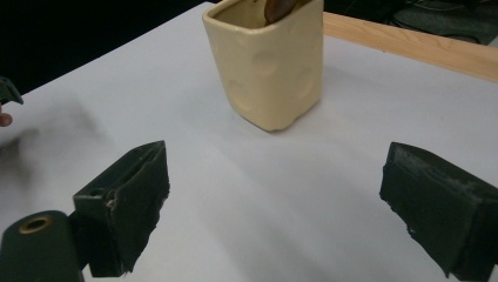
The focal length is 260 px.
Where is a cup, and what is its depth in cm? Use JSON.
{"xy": [270, 65], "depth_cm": 19.5}
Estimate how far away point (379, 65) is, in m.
0.296
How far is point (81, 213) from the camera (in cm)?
6.0
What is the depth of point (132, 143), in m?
0.291
